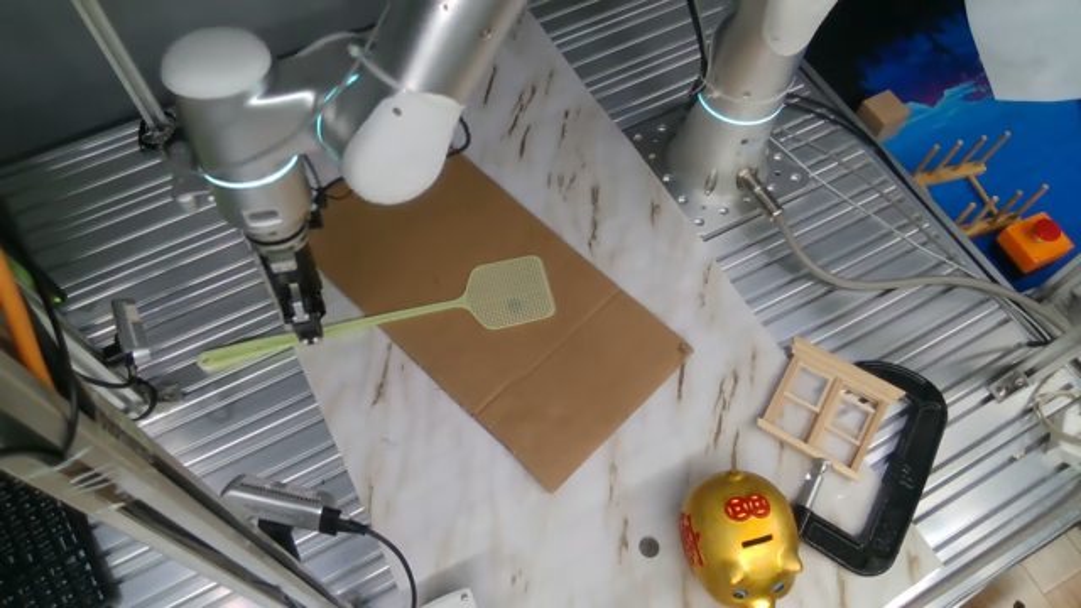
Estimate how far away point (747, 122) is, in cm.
107.5
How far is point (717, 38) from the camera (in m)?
1.012
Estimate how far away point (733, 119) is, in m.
1.072
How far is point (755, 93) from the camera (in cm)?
102.6
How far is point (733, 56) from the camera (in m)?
0.992
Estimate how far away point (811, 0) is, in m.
0.893
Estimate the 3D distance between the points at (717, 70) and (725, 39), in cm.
4.5
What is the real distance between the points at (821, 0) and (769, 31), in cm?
6.5
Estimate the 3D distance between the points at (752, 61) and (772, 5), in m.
0.100
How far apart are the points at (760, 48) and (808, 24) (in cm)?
5.9
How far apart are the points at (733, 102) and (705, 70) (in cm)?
6.0
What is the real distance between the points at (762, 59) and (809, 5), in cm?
9.1
